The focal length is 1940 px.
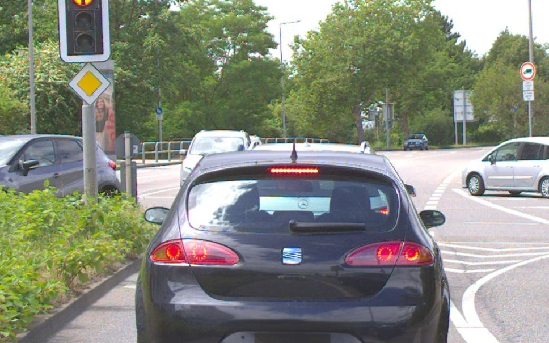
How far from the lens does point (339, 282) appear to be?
33.3 feet

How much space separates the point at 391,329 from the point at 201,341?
38.9 inches

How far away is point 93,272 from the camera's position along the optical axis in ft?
56.0

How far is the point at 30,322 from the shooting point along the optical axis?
1348cm

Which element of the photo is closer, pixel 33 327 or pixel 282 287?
pixel 282 287

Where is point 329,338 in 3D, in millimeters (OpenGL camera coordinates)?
(289, -860, -10098)

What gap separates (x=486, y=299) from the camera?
1878 centimetres

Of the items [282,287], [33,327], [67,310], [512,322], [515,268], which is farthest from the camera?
[515,268]

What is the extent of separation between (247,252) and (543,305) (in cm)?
843

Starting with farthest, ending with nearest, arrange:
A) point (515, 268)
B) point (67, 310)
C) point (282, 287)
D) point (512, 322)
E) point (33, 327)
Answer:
point (515, 268) > point (512, 322) > point (67, 310) > point (33, 327) > point (282, 287)

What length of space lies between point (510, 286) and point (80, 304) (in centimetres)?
585

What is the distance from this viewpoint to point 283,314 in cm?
1020

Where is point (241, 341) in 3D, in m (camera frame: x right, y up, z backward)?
(-0.17, -0.87, -10.08)

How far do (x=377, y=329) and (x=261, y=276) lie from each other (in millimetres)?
666

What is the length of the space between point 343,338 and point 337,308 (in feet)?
0.51

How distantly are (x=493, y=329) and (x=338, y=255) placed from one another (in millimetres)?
5808

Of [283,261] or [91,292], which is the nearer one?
[283,261]

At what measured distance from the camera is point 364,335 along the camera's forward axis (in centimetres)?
1007

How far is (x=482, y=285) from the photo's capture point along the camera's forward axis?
66.8 ft

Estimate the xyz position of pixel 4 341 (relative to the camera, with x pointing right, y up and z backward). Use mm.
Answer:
(-1622, -1014, -11687)

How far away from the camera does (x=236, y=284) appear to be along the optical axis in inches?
400

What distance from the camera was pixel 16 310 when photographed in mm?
12813
